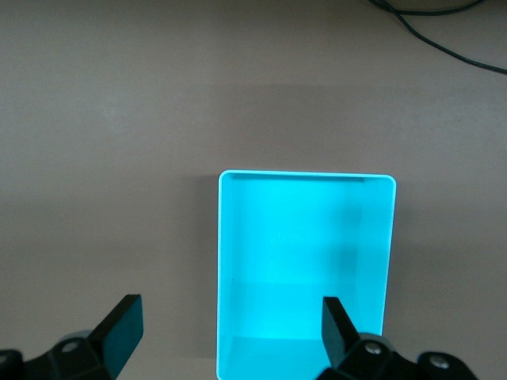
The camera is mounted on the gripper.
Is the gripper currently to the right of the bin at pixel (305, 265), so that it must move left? no
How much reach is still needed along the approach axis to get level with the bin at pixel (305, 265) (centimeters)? 35.6 centimeters from the fingertips.
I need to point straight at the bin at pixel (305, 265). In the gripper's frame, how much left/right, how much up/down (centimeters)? The gripper should go 10.1 centimeters right and 11.1 centimeters down.
